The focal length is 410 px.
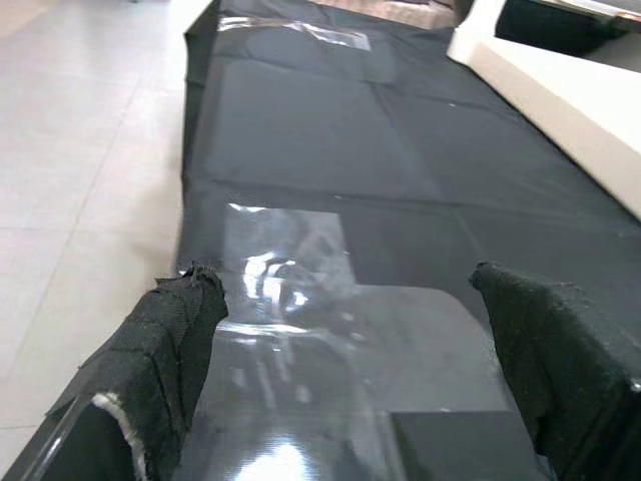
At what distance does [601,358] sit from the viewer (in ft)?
0.200

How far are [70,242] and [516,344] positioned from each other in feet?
4.014

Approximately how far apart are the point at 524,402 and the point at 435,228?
0.163 meters

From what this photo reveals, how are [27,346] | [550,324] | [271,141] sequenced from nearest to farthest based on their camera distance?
[550,324], [271,141], [27,346]

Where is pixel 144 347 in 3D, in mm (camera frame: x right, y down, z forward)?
(-28, 16, 64)

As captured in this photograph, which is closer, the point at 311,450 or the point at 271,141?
the point at 311,450

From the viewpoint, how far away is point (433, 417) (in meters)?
0.146

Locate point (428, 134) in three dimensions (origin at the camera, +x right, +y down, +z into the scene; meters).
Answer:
(0.086, -0.089, 0.331)

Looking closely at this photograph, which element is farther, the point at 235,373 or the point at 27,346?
the point at 27,346

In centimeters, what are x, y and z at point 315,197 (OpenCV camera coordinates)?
(-0.4, -2.6, 23.3)

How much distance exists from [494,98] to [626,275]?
0.924 ft

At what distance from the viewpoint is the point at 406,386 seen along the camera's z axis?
154mm

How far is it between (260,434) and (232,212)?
113 millimetres

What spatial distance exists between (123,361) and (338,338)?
0.110m

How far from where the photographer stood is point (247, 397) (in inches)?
5.37

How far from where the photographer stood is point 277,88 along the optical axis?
0.333 meters

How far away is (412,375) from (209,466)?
0.262ft

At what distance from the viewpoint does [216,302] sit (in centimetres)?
9.7

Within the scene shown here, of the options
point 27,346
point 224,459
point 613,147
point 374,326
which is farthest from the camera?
point 27,346

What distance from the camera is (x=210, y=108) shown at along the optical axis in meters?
0.285

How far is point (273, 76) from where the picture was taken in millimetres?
348

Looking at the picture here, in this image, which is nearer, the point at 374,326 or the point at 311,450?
the point at 311,450

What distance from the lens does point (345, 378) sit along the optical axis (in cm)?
15.1
